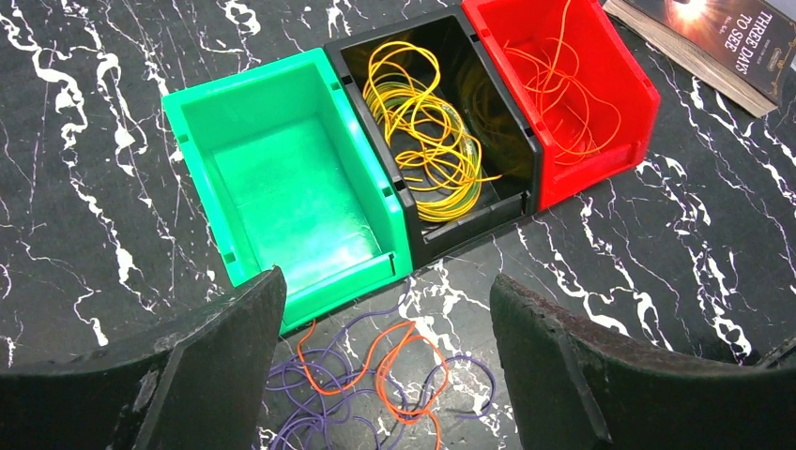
Input: To get the red plastic bin at [518, 23] more centred, should the arm rotate the camera a bit right?
Output: yes
Input: If the image were mistakenly rotated 180 degrees, which side of centre would the red plastic bin at [518, 23] land on, left or right?
Output: left
